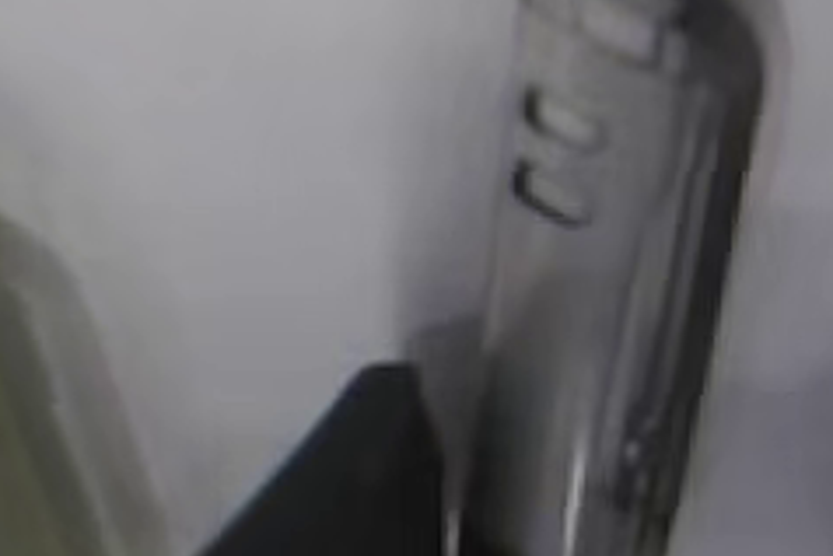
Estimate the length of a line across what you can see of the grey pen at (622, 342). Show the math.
Physical size ≈ 1.5 cm
Endpoints: (485, 322), (710, 356)
Apparent size = √((710 - 485)² + (356 - 322)²) = 228 px
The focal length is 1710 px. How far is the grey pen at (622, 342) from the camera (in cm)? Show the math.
Distance from the camera = focal length × physical size / apparent size = 1710 × 1.5 / 228 = 11.2 cm
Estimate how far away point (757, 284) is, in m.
0.116
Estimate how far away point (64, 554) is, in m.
0.124
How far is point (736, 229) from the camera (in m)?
0.113
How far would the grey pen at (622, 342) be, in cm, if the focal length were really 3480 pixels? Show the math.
Distance from the camera = focal length × physical size / apparent size = 3480 × 1.5 / 228 = 22.9 cm
